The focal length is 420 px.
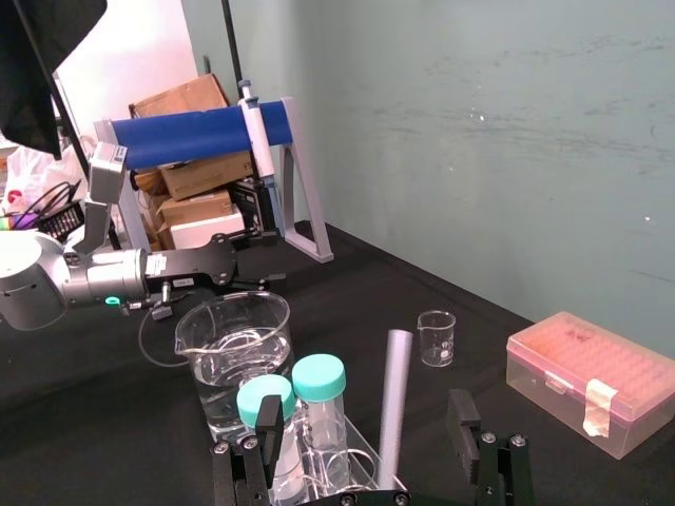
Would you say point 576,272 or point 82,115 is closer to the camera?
point 576,272

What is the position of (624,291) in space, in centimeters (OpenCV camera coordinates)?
(46.4, 5.2, 67.4)

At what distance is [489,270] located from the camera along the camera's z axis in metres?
0.917

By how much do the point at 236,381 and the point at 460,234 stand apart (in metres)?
0.751

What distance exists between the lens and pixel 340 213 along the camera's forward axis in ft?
4.723

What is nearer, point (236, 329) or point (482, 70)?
point (236, 329)

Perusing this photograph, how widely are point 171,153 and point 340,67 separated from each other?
2.461 ft

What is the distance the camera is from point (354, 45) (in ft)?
3.588

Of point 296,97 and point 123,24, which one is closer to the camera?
point 296,97

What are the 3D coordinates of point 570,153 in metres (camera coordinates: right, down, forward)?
(0.379, -0.177, 0.684)

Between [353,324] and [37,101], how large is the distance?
1087 mm

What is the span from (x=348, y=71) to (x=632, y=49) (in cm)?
73.4

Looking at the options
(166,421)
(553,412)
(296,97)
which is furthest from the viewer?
(296,97)

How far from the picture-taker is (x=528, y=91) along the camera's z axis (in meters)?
0.715

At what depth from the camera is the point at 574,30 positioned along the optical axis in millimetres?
623

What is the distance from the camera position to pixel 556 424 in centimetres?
36.0

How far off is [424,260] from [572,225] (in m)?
0.433

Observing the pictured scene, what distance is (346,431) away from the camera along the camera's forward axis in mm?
301

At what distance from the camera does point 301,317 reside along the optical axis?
56.7 centimetres

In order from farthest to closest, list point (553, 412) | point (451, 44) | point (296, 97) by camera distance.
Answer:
point (296, 97), point (451, 44), point (553, 412)

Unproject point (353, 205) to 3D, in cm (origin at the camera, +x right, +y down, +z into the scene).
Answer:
(4.0, -17.7, 134.3)

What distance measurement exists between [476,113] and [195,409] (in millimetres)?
730

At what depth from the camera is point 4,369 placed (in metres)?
0.518
